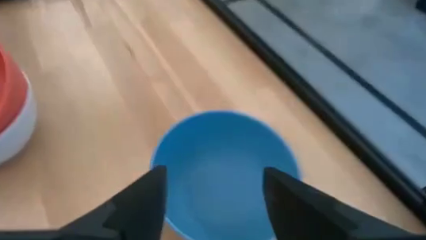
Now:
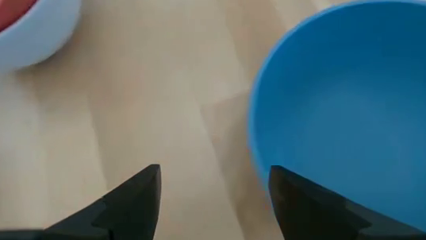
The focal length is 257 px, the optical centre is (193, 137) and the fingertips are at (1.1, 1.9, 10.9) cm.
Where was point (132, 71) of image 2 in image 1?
[73, 162]
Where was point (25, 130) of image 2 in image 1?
out of view
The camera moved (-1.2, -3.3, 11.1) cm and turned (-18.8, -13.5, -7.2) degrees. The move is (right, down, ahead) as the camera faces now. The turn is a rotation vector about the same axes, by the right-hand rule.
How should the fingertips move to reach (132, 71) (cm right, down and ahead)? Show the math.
Same point in image 1: (73, 162)
Lens distortion: small, but the point shifts too little to triangulate reliably
Depth by eye: about 23.6 cm
Right of the camera = (x - centre x) * depth / focal length = (132 - 193) * 23.6 / 257 = -5.6 cm
Down from the camera = (y - centre y) * depth / focal length = (71 - 137) * 23.6 / 257 = -6.1 cm
From the fingertips = (right, down, depth) - fingertips = (-5.6, -6.1, 23.6) - (1.1, 1.9, 10.9) = (-6.7, -8.0, 12.7) cm
Between the fingers? no
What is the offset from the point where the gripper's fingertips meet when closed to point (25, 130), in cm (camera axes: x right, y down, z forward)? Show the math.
Same point in image 1: out of view, so can't triangulate
Depth by eye: about 23.7 cm
Right of the camera: about -15.7 cm
Down from the camera: about -0.6 cm
From the fingertips = (right, down, depth) - fingertips = (-15.7, -0.6, 23.7) - (1.1, 1.9, 10.9) = (-16.8, -2.5, 12.8) cm
Between the fingers? no
